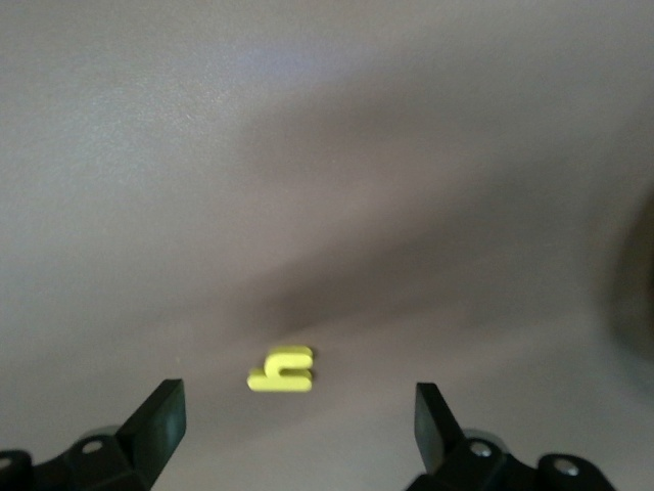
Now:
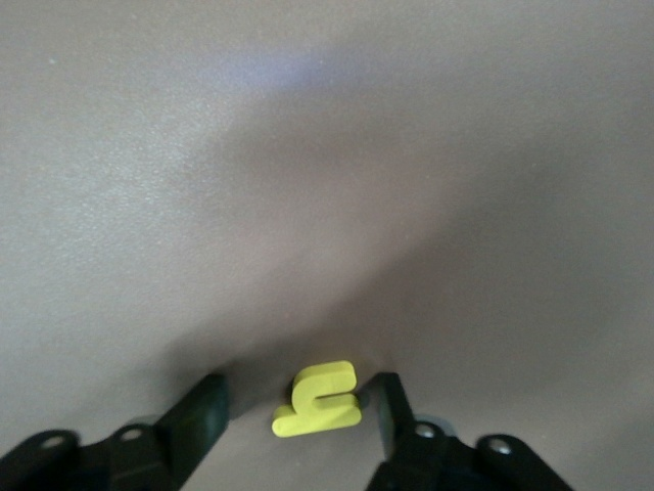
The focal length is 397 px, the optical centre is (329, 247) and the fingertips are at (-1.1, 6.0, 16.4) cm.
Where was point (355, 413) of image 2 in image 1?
[307, 383]
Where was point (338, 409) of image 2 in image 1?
[296, 379]
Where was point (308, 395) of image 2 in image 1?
[276, 366]
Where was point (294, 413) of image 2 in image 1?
[265, 376]
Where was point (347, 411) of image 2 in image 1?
[302, 381]
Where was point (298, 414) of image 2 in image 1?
[267, 377]
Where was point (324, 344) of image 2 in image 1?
[293, 328]
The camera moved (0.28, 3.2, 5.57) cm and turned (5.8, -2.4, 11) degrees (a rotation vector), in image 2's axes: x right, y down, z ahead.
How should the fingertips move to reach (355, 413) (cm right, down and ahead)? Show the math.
In image 1: (307, 383)
Lens distortion: small
Without the rotation = (307, 383) rotated by (-5.8, 2.4, -11) degrees = (354, 430)
Shift in y = 430 - 413 = 17 px
Pixels from centre = 430 - 247 = 183 px
Depth = (focal length * move down - pixels from centre * move ahead) / shift = (397 * 3.2 - 183 * 5.57) / 17 = (1270.4 - 1019.31) / 17 = 251.09 / 17 = 14.8 cm
Right of the camera = (x - centre x) * depth / focal length = (355 - 329) * 14.8 / 397 = 1.0 cm
Down from the camera = (y - centre y) * depth / focal length = (413 - 247) * 14.8 / 397 = 6.2 cm
From the fingertips = (right, down, depth) - fingertips = (1.0, 6.2, 14.8) - (-1.1, 6.0, 16.4) = (2.1, 0.2, -1.6) cm
Is that point where the fingertips would close? maybe
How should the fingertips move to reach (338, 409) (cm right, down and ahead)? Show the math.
In image 1: (296, 379)
Lens distortion: small
Without the rotation = (296, 379) rotated by (-5.8, 2.4, -11) degrees = (342, 427)
Shift in y = 427 - 409 = 18 px
Pixels from centre = 427 - 247 = 180 px
Depth = (focal length * move down - pixels from centre * move ahead) / shift = (397 * 3.2 - 180 * 5.57) / 18 = (1270.4 - 1002.6) / 18 = 267.8 / 18 = 14.9 cm
Right of the camera = (x - centre x) * depth / focal length = (338 - 329) * 14.9 / 397 = 0.3 cm
Down from the camera = (y - centre y) * depth / focal length = (409 - 247) * 14.9 / 397 = 6.1 cm
From the fingertips = (right, down, depth) - fingertips = (0.3, 6.1, 14.9) - (-1.1, 6.0, 16.4) = (1.4, 0.1, -1.5) cm
Is that point where the fingertips would close? yes
